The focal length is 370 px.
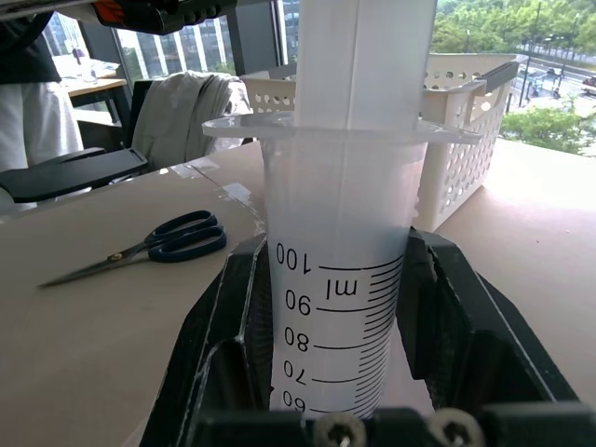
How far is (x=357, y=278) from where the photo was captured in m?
0.079

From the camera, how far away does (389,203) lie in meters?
0.075

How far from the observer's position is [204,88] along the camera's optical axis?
1.060 metres

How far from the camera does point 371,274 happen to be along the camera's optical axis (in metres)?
0.079

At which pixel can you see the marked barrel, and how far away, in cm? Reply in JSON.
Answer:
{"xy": [339, 280], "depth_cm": 7.8}

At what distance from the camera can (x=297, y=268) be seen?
8.0 centimetres

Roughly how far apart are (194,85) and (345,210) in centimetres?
113.1

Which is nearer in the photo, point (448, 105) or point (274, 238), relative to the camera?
point (274, 238)

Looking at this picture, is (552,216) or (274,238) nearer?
(274,238)

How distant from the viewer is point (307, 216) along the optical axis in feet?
0.246

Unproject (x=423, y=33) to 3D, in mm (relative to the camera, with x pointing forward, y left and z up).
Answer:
(66, -24, 35)

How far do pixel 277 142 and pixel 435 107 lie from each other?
0.798 feet

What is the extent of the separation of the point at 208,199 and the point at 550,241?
1.193ft

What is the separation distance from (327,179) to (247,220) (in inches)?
13.11

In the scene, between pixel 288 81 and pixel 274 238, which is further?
pixel 288 81

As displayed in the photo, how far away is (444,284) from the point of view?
0.068m

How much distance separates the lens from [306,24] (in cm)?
6.6

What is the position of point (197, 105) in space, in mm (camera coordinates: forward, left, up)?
(1075, 280, 351)
